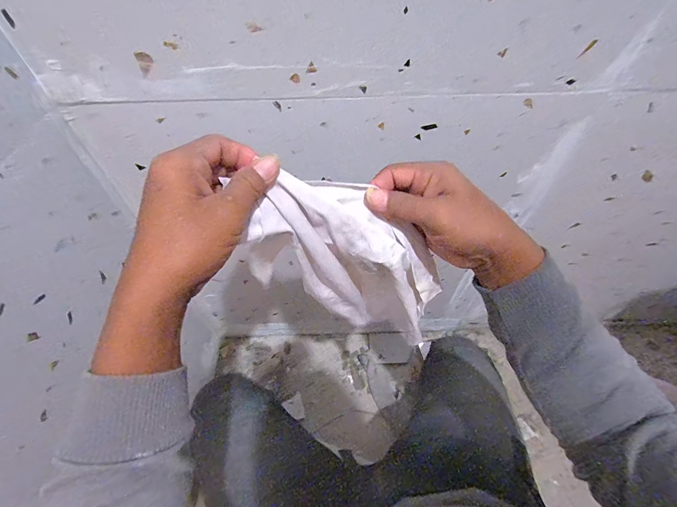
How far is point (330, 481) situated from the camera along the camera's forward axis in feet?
1.535

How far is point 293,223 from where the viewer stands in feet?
0.914

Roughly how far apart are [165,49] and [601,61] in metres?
0.433

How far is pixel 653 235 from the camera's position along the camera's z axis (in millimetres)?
592

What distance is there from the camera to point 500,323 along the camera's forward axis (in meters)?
0.309

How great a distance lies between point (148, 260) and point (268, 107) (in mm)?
248

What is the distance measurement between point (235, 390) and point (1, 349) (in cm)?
31.9

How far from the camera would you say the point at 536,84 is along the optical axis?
36.3 centimetres

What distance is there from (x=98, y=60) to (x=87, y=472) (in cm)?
35.7

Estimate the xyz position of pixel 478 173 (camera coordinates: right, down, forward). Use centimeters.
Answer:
(18.9, -10.8, 46.2)

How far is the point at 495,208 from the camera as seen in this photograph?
0.896 feet

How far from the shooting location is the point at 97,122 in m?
0.388

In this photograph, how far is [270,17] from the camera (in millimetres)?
309

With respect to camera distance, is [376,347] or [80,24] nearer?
[80,24]

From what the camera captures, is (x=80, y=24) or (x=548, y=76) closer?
(x=80, y=24)

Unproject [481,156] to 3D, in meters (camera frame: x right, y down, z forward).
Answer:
(0.184, -0.125, 0.439)

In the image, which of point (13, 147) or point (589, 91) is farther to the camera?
point (589, 91)

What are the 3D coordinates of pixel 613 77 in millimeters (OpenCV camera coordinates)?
(289, -186, 358)

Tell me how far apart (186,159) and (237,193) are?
0.037 m

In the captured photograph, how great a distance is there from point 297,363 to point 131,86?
0.649 meters

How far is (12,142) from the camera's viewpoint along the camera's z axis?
31.9 cm

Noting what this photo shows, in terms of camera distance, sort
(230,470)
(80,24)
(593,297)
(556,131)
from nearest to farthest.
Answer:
(80,24)
(556,131)
(230,470)
(593,297)

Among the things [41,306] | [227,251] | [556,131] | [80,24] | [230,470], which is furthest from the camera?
[230,470]
